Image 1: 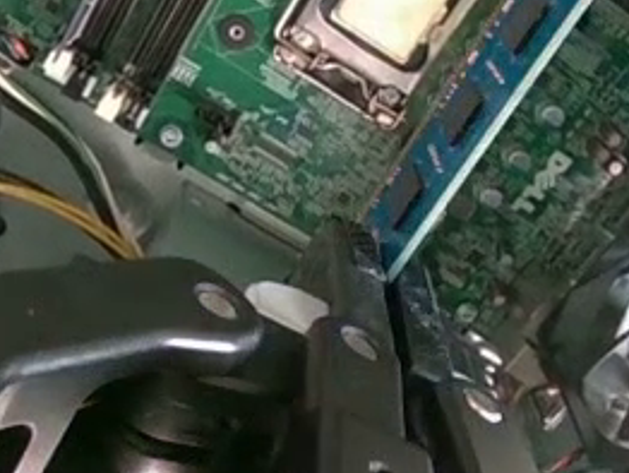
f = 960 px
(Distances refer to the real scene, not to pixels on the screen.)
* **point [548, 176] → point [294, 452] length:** 26.9 cm
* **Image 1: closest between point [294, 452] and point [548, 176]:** point [294, 452]
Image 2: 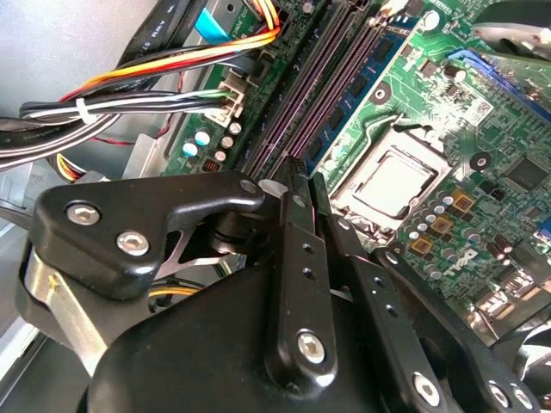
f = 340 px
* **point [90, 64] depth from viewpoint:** 18.3 cm
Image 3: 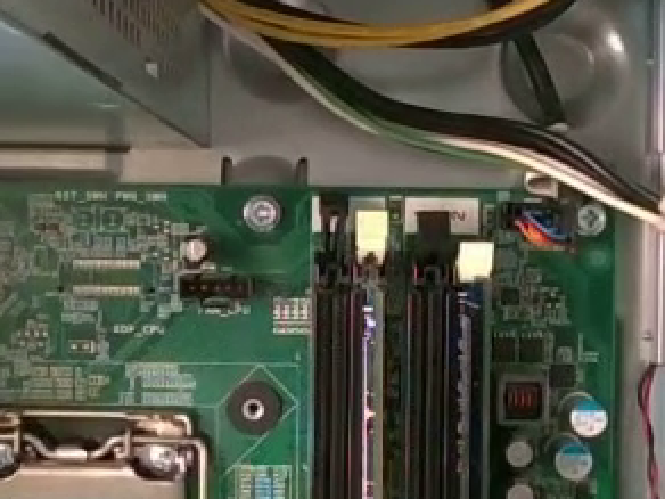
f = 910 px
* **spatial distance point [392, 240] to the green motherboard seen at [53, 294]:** 7.6 cm
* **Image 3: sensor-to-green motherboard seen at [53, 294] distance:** 19.9 cm
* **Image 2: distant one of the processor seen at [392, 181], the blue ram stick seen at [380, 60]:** the processor
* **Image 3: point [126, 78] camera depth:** 12.0 cm
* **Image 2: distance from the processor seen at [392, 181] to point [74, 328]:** 17.1 cm
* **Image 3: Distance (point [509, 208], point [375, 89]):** 4.0 cm
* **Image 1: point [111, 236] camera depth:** 33.9 cm
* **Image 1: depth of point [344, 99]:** 33.6 cm
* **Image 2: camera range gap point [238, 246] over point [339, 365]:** 4.2 cm
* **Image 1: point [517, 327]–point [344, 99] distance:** 10.8 cm
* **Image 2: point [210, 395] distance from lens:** 5.6 cm
